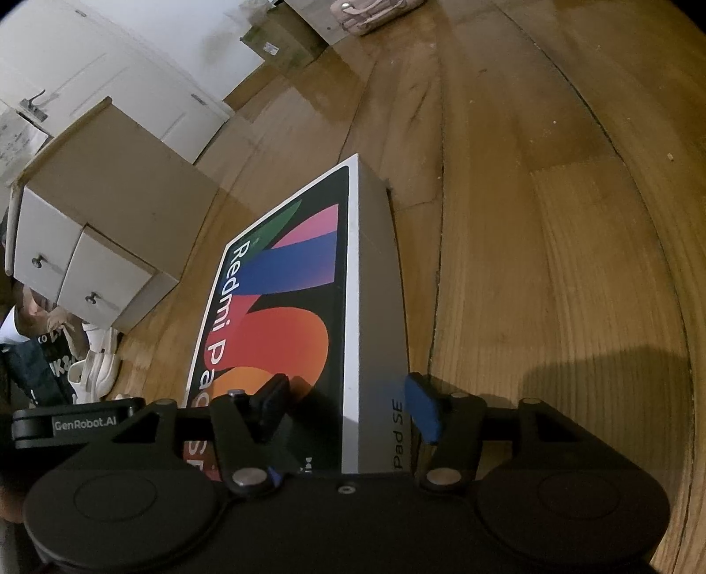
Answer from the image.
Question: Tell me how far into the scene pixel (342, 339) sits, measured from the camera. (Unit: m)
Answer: Pixel (342, 339) sits about 0.143 m away.

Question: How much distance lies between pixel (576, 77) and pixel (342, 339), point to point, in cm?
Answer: Estimated: 29.7 cm.

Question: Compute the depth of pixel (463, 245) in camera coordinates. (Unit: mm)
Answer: Estimated at 186 mm.

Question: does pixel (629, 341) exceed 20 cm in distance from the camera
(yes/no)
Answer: No

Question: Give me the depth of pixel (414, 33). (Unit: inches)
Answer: The depth is 18.7 in.

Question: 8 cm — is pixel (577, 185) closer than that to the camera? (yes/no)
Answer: No

